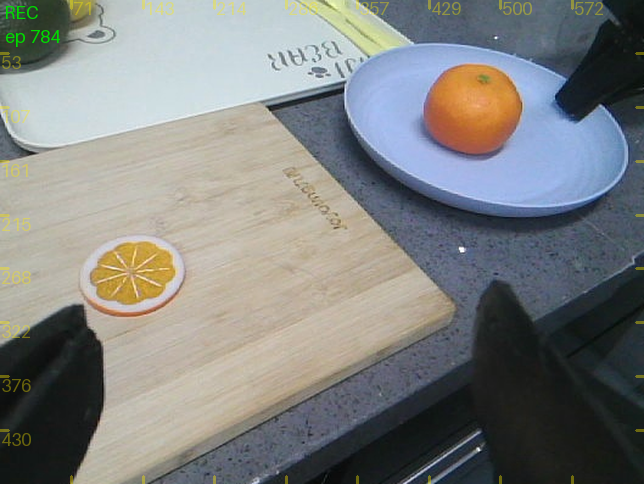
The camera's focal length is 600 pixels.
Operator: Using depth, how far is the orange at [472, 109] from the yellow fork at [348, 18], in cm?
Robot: 22.8
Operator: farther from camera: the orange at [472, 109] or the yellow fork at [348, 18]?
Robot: yellow fork
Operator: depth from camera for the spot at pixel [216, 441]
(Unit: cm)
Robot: 28.6
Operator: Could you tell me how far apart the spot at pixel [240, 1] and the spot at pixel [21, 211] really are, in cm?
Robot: 37.1
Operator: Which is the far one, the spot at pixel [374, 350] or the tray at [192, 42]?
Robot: tray at [192, 42]
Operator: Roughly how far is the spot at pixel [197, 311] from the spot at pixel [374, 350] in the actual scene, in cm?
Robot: 9.9
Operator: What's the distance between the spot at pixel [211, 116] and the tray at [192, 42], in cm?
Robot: 14.0
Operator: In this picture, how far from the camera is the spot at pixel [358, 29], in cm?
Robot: 60.6
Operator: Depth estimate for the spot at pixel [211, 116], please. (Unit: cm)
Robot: 45.7
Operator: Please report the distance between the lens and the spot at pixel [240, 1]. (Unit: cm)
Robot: 63.0
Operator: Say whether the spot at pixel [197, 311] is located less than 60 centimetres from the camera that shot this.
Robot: Yes.
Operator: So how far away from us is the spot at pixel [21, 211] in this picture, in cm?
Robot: 36.2
